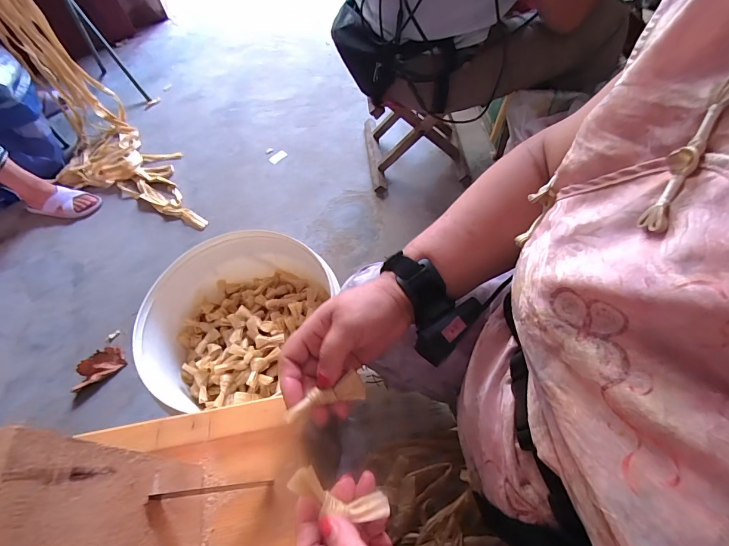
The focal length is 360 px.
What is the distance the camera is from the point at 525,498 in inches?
10.93

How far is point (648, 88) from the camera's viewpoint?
7.94 inches

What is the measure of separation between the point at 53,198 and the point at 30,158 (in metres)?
0.139

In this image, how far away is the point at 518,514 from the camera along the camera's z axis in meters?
0.283

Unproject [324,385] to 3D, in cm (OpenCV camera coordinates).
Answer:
(-3.4, 9.5, 30.9)

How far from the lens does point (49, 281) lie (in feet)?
3.183

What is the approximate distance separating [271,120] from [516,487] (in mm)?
1262

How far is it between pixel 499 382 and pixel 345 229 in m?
0.754

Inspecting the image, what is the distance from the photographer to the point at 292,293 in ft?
2.143

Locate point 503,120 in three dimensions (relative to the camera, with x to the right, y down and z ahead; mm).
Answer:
(395, -432, 1031)

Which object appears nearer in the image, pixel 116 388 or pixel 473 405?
pixel 473 405

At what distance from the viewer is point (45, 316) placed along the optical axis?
0.917 m

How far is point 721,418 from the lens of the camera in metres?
0.160

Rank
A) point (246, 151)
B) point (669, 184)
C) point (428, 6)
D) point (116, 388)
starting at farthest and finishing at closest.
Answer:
point (246, 151) → point (116, 388) → point (428, 6) → point (669, 184)

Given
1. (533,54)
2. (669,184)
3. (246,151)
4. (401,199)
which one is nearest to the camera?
(669,184)

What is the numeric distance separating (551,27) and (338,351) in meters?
0.811

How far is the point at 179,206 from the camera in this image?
1.069 metres

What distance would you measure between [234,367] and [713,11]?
0.598m

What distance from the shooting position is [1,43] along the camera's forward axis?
3.202ft

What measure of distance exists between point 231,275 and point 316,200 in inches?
18.76

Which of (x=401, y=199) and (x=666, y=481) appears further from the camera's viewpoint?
(x=401, y=199)

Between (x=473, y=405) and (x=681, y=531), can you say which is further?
(x=473, y=405)

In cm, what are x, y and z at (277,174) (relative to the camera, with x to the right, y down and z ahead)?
(-27.1, -30.6, 113.6)
